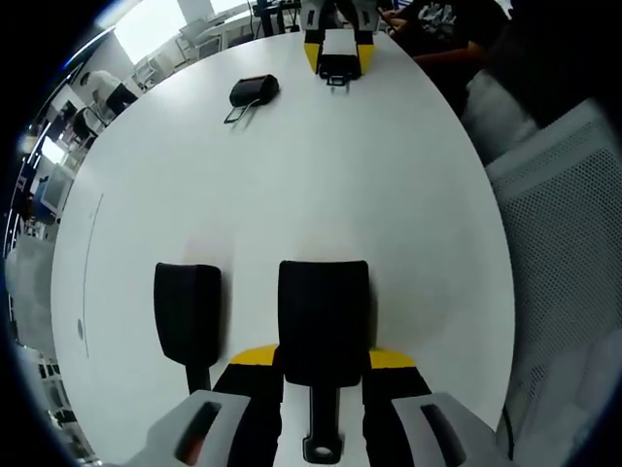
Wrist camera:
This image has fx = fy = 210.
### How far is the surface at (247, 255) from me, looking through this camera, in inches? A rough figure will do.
About 6 inches.

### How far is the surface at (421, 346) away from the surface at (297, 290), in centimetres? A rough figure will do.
About 10 centimetres.

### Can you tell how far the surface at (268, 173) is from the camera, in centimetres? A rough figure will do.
About 16 centimetres.

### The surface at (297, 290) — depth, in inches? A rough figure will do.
About 4 inches.

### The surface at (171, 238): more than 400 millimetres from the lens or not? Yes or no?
No.

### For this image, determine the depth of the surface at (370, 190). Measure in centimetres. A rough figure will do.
About 15 centimetres.

